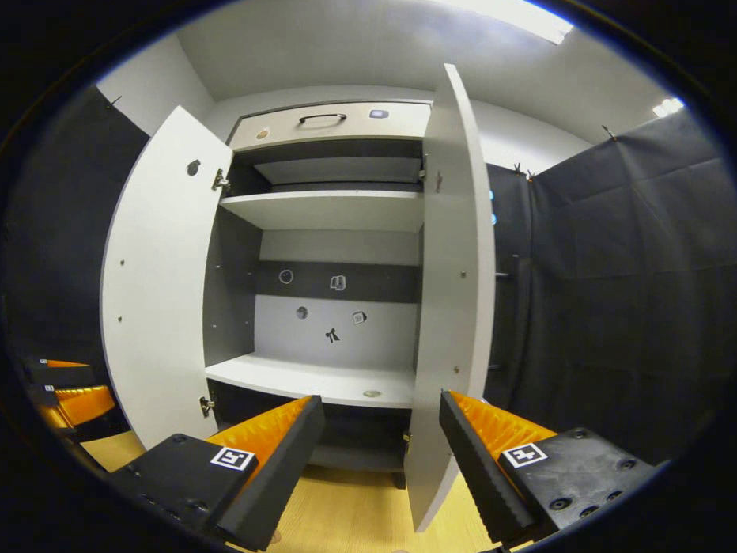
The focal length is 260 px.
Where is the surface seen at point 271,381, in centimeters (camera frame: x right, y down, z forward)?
(-20.5, 24.7, 45.7)

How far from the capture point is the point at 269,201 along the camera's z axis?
0.509m

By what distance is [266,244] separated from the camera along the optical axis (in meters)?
0.712

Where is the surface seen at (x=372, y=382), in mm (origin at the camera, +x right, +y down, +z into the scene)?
(8, 267, 516)

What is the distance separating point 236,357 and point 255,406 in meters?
0.225

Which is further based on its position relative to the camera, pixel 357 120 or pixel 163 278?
pixel 357 120

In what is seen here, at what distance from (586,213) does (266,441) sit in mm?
1144

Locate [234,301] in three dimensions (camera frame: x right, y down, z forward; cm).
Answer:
(-35.3, 7.0, 59.3)

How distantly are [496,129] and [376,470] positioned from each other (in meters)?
2.031

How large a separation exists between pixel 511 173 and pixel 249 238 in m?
1.250

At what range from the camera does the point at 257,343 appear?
2.234 ft

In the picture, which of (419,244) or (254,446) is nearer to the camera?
(254,446)

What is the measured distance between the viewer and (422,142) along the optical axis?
1.559 ft

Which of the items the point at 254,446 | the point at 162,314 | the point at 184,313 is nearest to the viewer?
the point at 254,446

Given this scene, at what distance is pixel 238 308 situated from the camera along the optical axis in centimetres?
61.2

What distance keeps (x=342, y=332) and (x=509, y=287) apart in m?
0.777

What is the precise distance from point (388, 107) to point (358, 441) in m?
0.958

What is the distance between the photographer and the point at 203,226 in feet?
1.483

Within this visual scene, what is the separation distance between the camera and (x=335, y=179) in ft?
2.340

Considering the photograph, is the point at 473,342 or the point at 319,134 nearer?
the point at 473,342

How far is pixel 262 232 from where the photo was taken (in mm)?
718

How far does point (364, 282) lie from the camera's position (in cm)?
67.5

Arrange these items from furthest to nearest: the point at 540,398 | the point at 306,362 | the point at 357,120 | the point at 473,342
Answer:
the point at 540,398 → the point at 306,362 → the point at 357,120 → the point at 473,342
